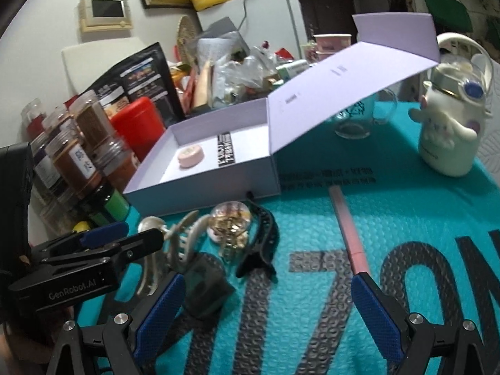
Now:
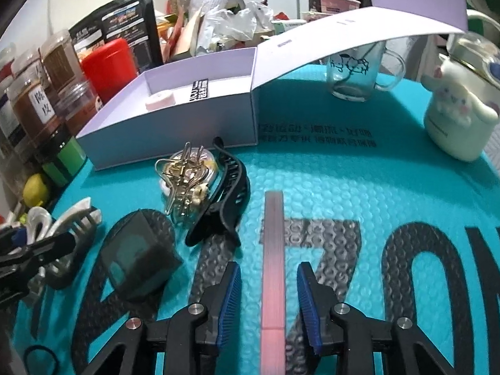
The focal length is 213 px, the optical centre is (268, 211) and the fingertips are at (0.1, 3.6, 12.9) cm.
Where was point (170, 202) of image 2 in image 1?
[222, 247]
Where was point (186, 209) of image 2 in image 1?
[234, 252]
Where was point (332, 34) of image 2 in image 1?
[330, 87]
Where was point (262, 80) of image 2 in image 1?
[278, 146]
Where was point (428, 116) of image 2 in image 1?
[420, 142]
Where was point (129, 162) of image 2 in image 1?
[173, 213]
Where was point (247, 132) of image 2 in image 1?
[271, 186]
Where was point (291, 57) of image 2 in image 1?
[299, 118]
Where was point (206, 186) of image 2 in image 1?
[246, 233]
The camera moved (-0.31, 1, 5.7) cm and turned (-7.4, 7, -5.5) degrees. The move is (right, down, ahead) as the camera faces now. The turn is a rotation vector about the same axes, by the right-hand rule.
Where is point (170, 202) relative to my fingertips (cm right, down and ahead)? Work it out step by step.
Same point in image 1: (222, 247)
Lens distortion: too large to triangulate
Estimated depth ≈ 13.4 cm
Right of the camera ≈ -6.7 cm
Down from the camera ≈ -0.7 cm
From the fingertips = (right, down, depth) − fingertips = (-6.7, -0.7, 13.4) − (0.1, 3.6, 12.9) = (-6.8, -4.3, 0.5) cm
If I closed now, would that point be between the fingertips? no
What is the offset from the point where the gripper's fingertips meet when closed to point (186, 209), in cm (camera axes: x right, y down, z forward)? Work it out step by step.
Same point in image 1: (234, 252)
Lens distortion: too large to triangulate
Estimated depth ≈ 14.0 cm
Right of the camera ≈ -5.7 cm
Down from the camera ≈ -0.1 cm
From the fingertips = (right, down, depth) − fingertips = (-5.7, -0.1, 14.0) − (0.1, 3.6, 12.9) = (-5.8, -3.7, 1.1) cm
If I closed now, would that point be between the fingertips? no
